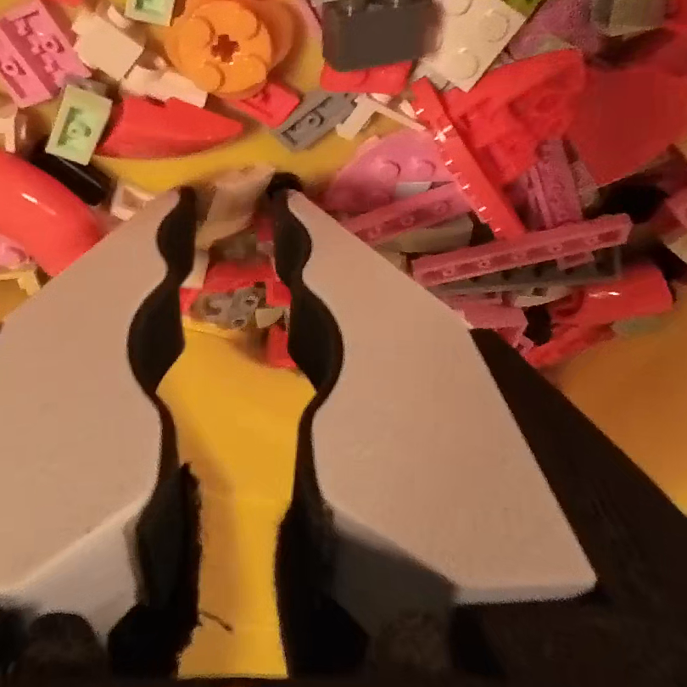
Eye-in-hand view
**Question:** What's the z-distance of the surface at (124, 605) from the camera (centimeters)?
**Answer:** 7cm.

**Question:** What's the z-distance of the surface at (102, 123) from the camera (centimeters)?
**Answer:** 11cm.

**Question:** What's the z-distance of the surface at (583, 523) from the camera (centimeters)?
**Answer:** 8cm.

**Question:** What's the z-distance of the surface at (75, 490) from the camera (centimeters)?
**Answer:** 7cm.

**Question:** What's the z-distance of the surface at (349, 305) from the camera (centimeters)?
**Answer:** 10cm.

